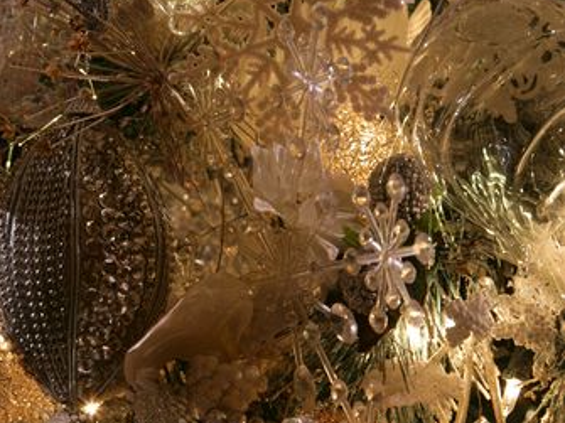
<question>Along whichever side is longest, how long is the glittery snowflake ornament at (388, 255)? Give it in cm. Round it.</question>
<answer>8</answer>
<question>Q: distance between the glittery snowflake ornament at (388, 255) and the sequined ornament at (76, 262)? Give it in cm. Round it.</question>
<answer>17</answer>
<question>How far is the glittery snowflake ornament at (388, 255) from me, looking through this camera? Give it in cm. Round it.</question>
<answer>106</answer>
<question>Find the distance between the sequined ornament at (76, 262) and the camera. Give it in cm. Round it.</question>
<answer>111</answer>
